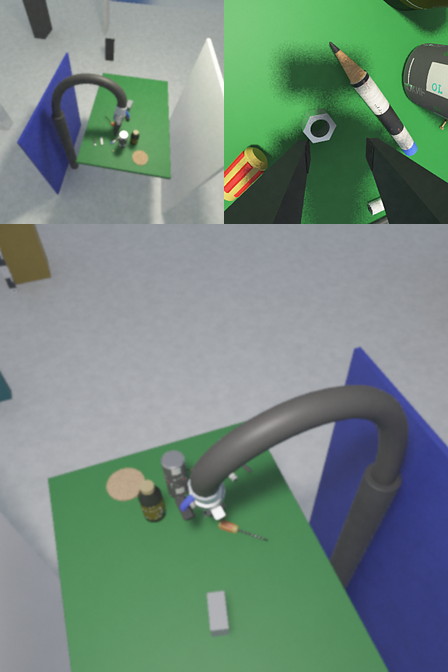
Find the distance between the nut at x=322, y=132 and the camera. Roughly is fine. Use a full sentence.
Looking through the camera, the nut at x=322, y=132 is about 5 inches away.
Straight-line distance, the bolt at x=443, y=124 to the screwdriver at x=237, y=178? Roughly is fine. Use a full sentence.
The screwdriver at x=237, y=178 lies at a distance from the bolt at x=443, y=124 of about 8 inches.
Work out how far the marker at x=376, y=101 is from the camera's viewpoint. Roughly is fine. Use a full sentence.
Relative to the camera, the marker at x=376, y=101 sits at a depth of 5 inches.
